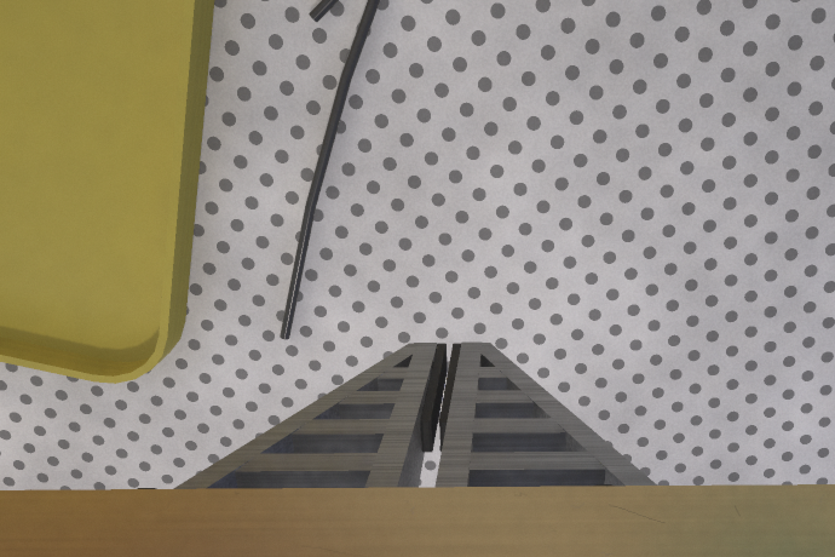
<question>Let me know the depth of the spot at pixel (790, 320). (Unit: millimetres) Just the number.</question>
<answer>245</answer>
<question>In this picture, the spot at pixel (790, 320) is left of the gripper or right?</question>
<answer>right</answer>
